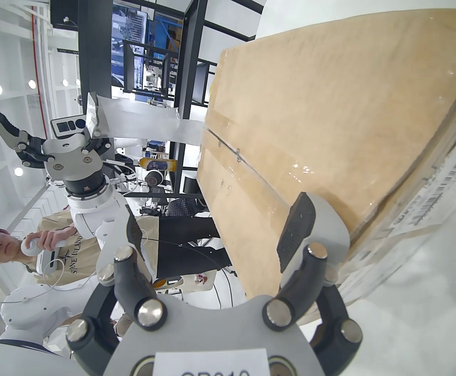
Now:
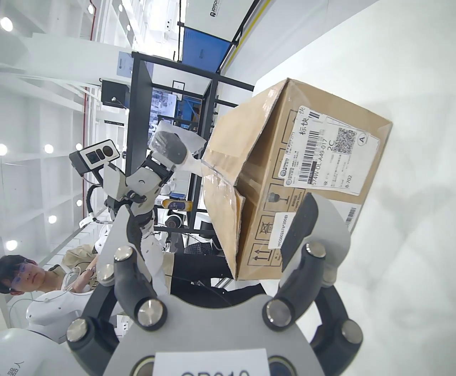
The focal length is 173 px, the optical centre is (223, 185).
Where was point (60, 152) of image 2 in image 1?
[11, 93]
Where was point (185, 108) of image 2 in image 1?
[158, 30]
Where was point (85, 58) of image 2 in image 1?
out of view
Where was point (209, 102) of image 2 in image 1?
[196, 24]
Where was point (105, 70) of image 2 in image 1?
out of view
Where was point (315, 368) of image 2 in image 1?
on the gripper
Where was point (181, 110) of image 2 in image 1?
[153, 34]
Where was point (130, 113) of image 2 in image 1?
[78, 40]
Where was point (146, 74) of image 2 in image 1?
out of view
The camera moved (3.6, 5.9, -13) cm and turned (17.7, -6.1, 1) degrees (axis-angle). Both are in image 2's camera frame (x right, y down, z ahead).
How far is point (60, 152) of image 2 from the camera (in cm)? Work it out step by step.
Match in image 1: (11, 93)
Lens distortion: too large to triangulate
Depth by eye ≈ 400.7 cm
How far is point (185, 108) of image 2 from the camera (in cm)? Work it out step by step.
Match in image 1: (158, 30)
Lens distortion: too large to triangulate
Depth by eye ≈ 316.4 cm
